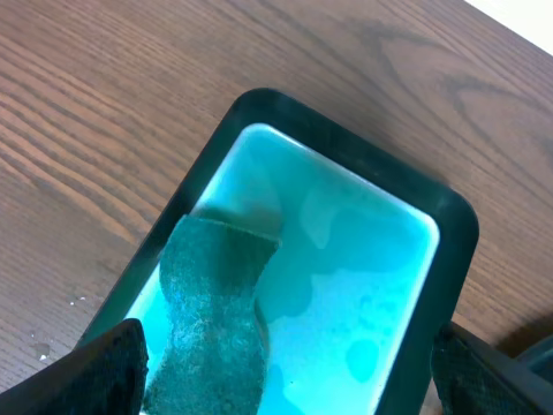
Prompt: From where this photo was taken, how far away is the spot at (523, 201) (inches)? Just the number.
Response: 12.0

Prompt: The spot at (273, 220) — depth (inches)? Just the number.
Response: 10.4

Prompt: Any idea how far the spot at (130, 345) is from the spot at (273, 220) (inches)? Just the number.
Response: 7.0

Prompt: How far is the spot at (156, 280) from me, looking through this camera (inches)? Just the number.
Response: 9.5

